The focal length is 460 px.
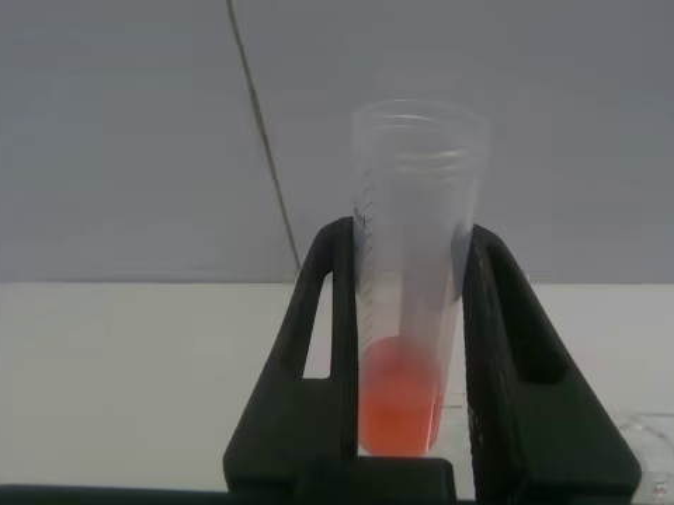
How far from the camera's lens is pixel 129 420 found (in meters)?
0.359

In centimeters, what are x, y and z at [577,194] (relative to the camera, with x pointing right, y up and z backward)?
(19.0, 4.6, -34.6)

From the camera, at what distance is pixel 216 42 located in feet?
1.069

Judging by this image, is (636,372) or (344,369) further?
(636,372)

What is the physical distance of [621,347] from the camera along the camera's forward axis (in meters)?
0.341

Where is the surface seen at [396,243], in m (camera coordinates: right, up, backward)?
(0.016, 0.002, -0.120)

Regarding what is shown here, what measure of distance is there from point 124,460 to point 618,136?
42.4 cm

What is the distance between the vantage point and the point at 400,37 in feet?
0.989

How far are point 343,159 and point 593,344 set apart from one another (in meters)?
0.248

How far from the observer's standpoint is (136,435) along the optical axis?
1.137 ft

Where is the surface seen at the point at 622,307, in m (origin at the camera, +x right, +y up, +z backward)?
(0.244, -0.047, -0.370)

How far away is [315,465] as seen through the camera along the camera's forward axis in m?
0.067

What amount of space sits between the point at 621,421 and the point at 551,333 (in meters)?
0.280

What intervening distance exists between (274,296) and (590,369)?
0.280 metres

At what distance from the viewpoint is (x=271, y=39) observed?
317mm

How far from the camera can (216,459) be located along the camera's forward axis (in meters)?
0.322

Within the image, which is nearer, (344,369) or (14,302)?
(344,369)

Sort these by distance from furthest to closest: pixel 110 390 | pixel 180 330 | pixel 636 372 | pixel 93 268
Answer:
pixel 93 268
pixel 180 330
pixel 110 390
pixel 636 372

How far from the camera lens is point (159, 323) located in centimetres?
43.9

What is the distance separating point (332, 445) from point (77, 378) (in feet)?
1.326

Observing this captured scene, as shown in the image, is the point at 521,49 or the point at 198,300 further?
the point at 198,300

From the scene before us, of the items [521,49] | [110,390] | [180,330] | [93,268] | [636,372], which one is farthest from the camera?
[93,268]

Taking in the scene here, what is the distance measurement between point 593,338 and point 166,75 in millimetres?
388
